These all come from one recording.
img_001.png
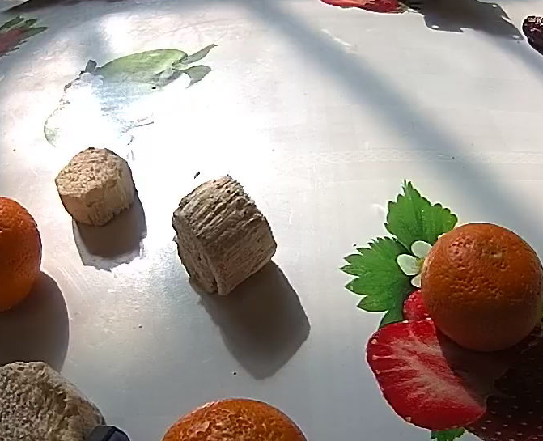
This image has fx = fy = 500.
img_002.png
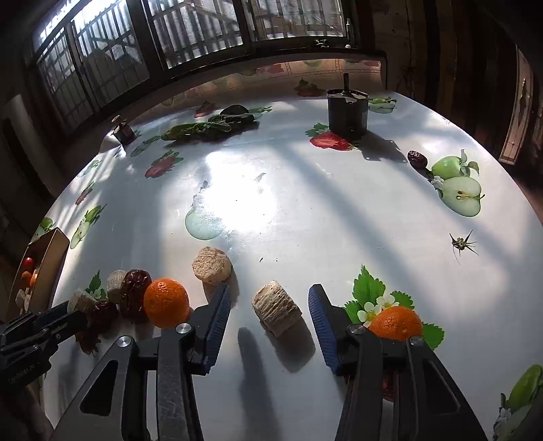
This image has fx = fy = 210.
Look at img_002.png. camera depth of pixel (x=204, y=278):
13.6 cm
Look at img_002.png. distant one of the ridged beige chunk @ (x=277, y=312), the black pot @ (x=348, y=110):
the black pot
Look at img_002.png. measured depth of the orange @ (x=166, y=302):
11.6 cm
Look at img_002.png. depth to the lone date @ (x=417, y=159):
18.1 cm
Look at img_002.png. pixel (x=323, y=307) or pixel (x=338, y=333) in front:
pixel (x=338, y=333)
